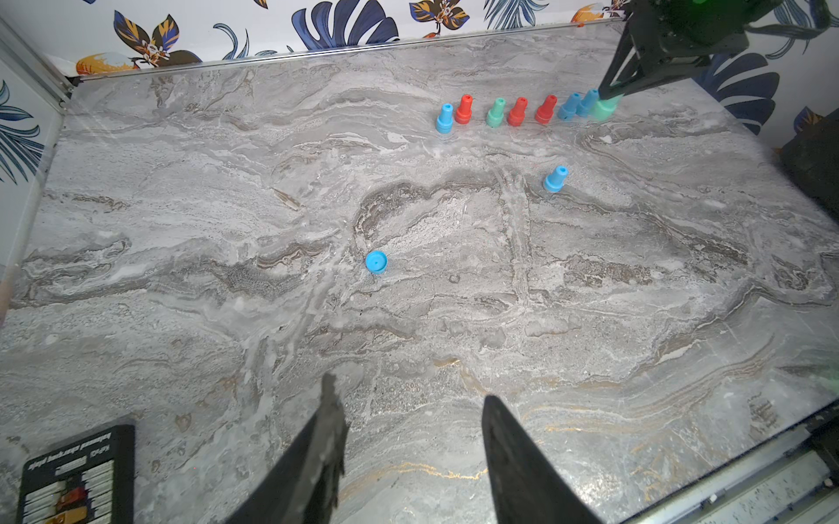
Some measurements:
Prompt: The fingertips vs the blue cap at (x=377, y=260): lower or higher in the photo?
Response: Lower.

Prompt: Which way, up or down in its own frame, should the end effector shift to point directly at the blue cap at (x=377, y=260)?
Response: Down.

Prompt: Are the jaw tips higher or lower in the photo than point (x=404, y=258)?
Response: Lower.

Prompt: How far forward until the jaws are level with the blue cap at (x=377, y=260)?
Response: 0.246 meters.

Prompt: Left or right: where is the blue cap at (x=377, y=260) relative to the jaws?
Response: Left.

